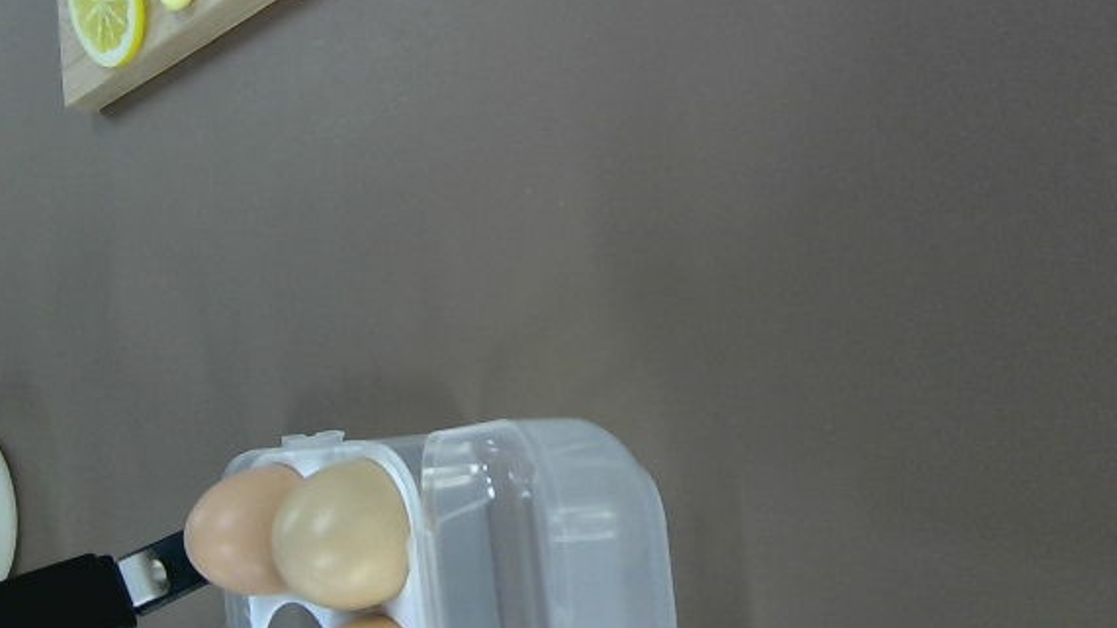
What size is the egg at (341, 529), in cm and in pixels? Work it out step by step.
Actual size ≈ 3.8 cm
Opposite edges: (341, 462), (341, 609)
Size in the image = 609 - 462 = 147 px
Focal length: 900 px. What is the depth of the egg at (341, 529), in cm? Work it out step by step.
Distance = focal length × actual size / size in the image = 900 × 3.8 / 147 = 23.3 cm
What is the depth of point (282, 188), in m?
0.364
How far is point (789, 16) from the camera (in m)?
0.223
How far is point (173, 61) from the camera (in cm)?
41.4
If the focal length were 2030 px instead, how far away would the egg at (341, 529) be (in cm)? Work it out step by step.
Distance = focal length × actual size / size in the image = 2030 × 3.8 / 147 = 52.5 cm
